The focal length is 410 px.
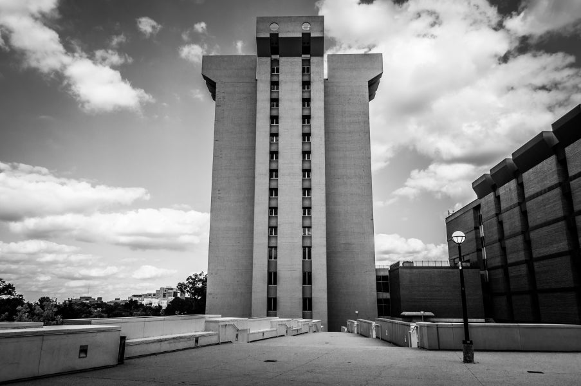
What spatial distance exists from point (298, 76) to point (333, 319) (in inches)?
1375

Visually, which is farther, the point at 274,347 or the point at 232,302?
the point at 232,302

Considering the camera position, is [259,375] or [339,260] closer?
[259,375]

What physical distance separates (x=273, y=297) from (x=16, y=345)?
44498mm

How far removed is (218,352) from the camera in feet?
51.0

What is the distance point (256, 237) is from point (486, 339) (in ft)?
131

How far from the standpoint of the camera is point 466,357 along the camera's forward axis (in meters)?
13.6

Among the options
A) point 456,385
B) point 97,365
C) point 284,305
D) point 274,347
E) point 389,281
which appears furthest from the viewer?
point 389,281

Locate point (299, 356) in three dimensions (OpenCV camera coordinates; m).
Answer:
(0.33, 5.98, 14.97)

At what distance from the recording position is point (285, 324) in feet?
92.6

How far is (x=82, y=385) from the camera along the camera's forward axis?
9438 millimetres

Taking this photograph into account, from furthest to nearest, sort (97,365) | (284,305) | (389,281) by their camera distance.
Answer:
(389,281)
(284,305)
(97,365)

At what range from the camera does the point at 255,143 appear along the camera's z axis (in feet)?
201

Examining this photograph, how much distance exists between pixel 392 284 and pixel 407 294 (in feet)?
13.3

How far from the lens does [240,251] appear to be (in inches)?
2281

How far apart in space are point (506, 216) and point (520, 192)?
4.78 meters

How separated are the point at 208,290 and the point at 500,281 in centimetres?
4315

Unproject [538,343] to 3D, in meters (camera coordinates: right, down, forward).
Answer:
(10.21, 6.19, 16.81)

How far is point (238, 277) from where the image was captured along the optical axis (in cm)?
5722

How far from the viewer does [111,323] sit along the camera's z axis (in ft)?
47.8

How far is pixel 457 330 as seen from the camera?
55.6 ft

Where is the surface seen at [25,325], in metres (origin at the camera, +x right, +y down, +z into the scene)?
(-9.85, 4.91, 15.16)
